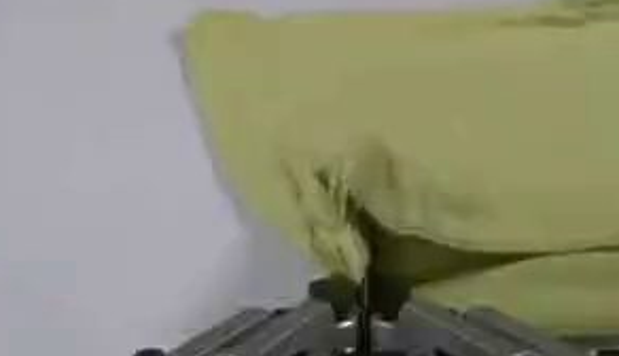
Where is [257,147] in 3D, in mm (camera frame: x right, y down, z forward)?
(-23, -14, 314)

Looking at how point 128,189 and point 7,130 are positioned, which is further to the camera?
point 7,130

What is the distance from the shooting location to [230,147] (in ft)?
1.041

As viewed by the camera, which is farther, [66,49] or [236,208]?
[66,49]

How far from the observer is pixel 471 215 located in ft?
0.812

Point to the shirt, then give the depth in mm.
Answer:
(590,119), 333 mm

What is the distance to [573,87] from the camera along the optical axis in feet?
1.200

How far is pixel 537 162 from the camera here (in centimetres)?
30.4

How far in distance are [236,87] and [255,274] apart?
129 millimetres

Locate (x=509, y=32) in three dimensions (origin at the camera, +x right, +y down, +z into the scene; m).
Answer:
(0.123, -0.089, 0.422)

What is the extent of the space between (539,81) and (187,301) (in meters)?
0.229

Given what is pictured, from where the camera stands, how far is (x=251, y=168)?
304mm

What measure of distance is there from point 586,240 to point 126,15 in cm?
31.5

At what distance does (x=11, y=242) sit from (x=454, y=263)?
0.534 feet

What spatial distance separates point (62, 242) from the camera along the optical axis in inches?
10.48

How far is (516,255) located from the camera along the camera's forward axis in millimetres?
232

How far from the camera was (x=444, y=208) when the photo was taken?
0.247 metres
